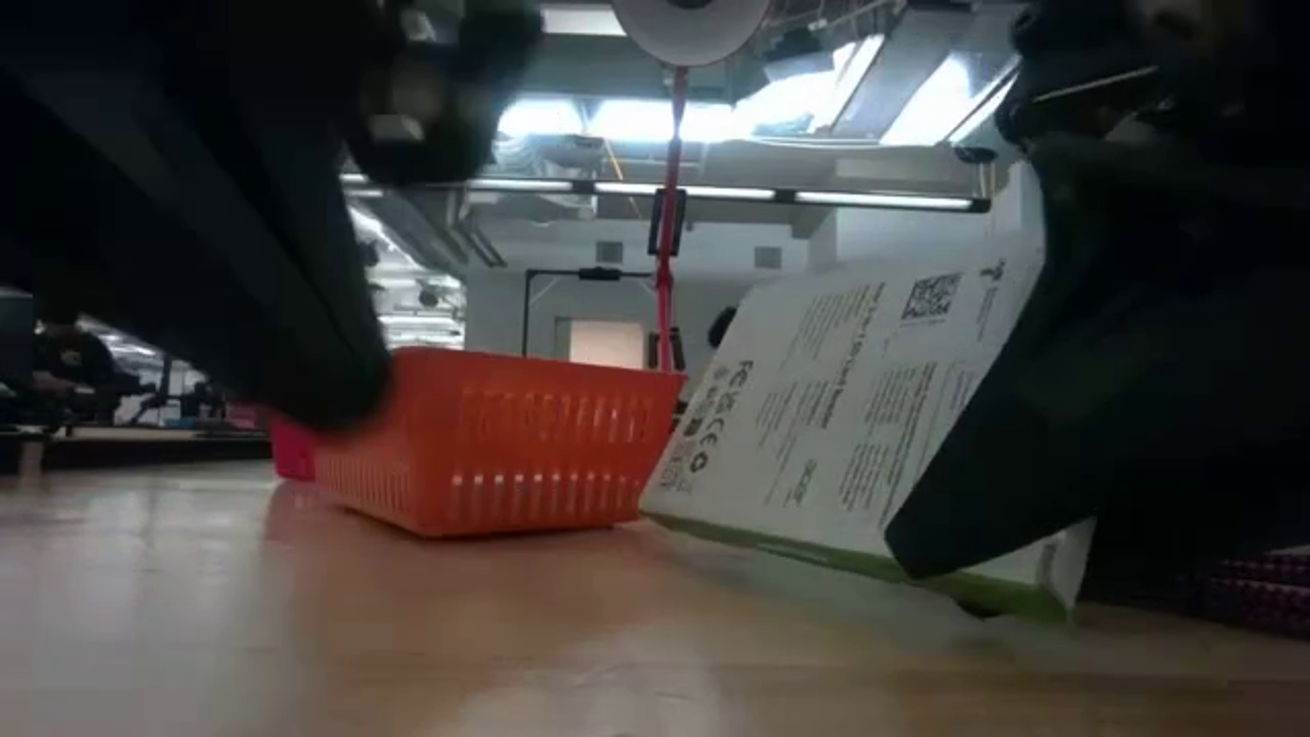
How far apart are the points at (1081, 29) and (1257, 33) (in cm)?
6.3
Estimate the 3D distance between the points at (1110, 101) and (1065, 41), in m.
0.016
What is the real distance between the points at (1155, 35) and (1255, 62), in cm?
1.3
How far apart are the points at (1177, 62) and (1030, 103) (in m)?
0.071
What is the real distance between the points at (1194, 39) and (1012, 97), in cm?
7.5
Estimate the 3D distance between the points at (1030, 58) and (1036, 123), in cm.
1.5
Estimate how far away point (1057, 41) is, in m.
0.147
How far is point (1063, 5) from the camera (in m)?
0.139
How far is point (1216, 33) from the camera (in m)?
0.086
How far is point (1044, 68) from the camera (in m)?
0.153
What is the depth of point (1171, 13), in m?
0.086
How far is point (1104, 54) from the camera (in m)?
0.140
